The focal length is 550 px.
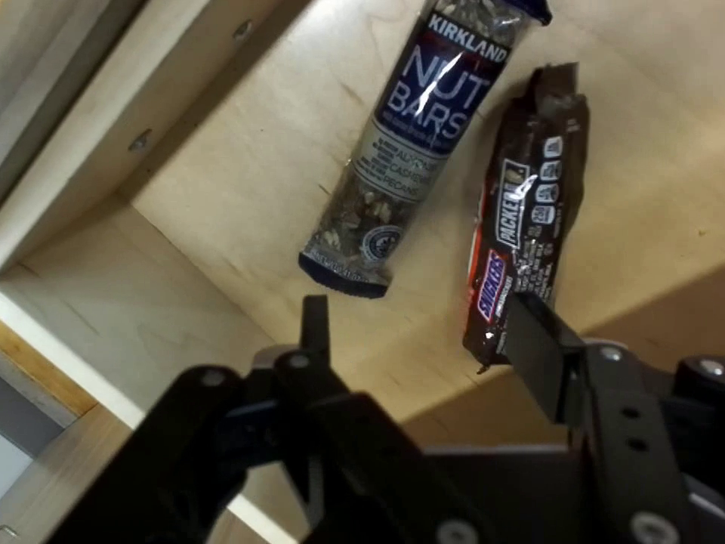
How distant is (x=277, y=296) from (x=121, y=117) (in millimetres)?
157

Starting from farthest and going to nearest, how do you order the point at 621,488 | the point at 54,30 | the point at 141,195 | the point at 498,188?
the point at 141,195 > the point at 498,188 > the point at 54,30 > the point at 621,488

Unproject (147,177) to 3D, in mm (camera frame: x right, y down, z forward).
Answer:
(-111, -48, 277)

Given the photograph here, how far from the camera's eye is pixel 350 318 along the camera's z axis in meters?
0.297

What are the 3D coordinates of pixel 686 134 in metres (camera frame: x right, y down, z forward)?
(0.122, -0.052, 0.221)

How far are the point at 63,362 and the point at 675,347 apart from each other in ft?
0.877

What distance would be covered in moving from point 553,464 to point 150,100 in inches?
5.89

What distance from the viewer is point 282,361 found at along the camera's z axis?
124 mm

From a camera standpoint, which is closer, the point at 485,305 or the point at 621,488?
the point at 621,488

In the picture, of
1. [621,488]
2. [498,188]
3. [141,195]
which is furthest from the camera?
[141,195]

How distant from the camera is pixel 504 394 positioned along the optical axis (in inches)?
11.76

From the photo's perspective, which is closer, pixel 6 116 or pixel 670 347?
pixel 6 116

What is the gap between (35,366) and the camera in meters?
1.594

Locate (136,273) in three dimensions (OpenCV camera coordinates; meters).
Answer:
(-0.112, 0.001, 0.265)

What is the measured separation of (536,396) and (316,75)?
15.9cm

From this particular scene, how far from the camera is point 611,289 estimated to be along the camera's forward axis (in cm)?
25.8

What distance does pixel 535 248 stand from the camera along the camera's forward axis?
231 millimetres

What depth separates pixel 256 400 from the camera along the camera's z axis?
118 millimetres

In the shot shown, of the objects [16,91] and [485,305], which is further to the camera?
[485,305]

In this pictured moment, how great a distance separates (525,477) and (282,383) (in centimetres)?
5.0

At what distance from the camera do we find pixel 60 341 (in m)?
0.215

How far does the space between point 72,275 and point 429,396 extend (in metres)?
0.193

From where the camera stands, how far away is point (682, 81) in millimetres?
213
